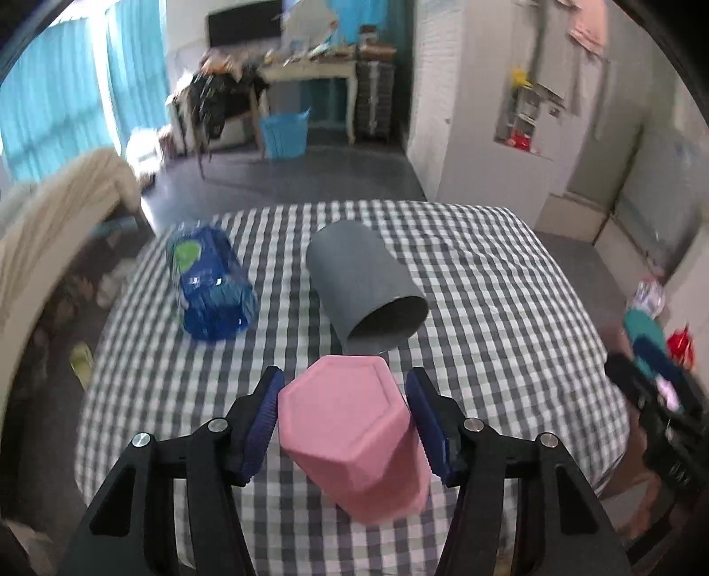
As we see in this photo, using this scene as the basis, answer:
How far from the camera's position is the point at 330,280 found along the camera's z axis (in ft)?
0.658

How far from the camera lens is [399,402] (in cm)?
9.3

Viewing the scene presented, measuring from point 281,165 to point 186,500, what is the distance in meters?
1.912

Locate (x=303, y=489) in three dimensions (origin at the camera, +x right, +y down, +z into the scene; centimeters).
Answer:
(-2.9, 12.7, 15.5)

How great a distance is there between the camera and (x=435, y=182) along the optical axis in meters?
1.137

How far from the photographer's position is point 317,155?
5.794ft

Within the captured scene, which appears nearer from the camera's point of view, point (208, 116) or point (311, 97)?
point (208, 116)

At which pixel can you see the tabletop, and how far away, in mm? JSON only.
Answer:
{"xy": [487, 274], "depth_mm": 280}

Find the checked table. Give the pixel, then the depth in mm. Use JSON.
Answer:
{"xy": [487, 319], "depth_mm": 246}

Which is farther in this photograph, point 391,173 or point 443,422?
point 391,173

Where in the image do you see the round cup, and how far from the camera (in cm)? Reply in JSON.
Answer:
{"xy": [363, 283], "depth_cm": 18.2}

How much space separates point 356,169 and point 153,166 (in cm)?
196.4

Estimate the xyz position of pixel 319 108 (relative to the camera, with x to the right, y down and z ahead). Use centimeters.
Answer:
(-23.5, -177.8, 201.7)

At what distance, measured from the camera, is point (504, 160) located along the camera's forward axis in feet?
3.058

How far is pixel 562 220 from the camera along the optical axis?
3.771 feet

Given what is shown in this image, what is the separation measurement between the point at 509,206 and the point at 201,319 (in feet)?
4.597

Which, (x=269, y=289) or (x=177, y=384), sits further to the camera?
(x=269, y=289)

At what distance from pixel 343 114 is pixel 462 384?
2527mm

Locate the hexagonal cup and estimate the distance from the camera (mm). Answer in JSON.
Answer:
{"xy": [354, 438], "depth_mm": 82}

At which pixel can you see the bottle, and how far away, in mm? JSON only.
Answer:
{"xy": [208, 283], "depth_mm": 189}

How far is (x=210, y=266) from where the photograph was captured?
7.81 inches

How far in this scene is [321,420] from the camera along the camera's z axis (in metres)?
0.090
